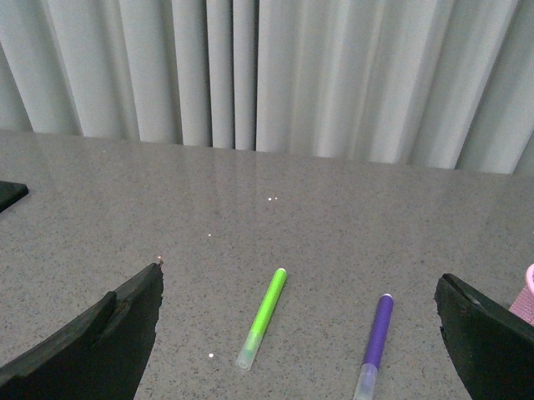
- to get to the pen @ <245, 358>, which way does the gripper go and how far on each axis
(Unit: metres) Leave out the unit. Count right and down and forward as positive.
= (-0.029, 0.218, 0.125)
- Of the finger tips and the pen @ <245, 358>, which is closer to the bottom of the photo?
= the pen @ <245, 358>
